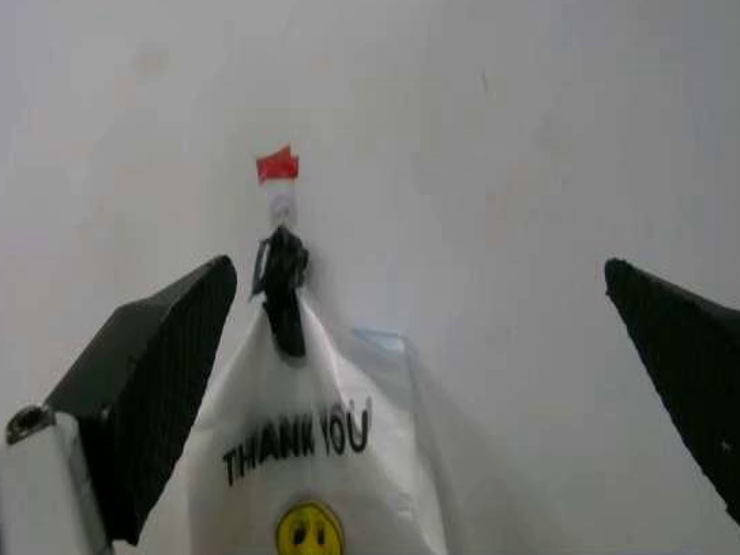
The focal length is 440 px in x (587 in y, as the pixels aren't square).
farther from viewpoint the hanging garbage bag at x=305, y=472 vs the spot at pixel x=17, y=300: the spot at pixel x=17, y=300
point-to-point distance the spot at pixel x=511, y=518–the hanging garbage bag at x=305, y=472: 0.224 meters
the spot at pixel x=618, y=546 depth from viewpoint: 0.406 meters
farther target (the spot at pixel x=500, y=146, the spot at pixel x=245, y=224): the spot at pixel x=245, y=224
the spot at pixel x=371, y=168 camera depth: 0.509 meters
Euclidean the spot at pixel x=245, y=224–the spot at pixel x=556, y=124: 0.373 meters
